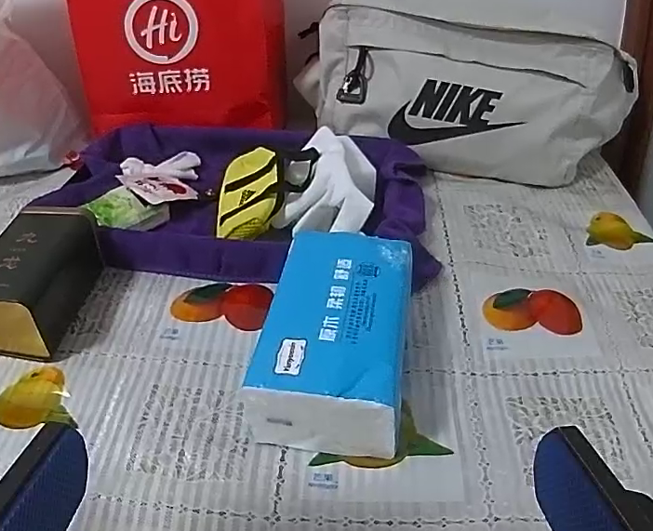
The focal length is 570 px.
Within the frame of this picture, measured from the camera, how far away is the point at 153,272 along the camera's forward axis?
1.585ft

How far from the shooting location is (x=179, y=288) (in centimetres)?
46.8

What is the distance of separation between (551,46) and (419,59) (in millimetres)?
148

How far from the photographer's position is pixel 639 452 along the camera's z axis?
0.328 m

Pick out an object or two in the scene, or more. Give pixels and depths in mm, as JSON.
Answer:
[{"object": "blue tissue pack", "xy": [332, 325], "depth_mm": 349}, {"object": "grey Nike bag", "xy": [468, 94], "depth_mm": 567}]

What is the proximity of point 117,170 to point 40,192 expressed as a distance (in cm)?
11.4

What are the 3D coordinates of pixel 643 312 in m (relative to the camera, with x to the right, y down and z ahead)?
(0.273, 0.040, 0.439)

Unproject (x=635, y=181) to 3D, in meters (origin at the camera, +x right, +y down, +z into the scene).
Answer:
(0.463, -0.125, 0.762)

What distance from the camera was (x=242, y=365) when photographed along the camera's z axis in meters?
0.405

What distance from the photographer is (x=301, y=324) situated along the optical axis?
35.1cm

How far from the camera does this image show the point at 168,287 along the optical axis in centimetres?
46.8

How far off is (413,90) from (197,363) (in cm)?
35.9

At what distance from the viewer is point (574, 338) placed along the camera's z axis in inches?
16.38

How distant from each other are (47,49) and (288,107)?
1.153 feet

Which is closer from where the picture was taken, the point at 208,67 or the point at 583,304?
the point at 583,304

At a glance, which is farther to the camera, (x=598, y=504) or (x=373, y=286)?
(x=373, y=286)

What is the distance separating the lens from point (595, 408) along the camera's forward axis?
1.190 ft

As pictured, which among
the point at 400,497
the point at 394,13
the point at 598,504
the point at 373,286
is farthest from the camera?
the point at 394,13
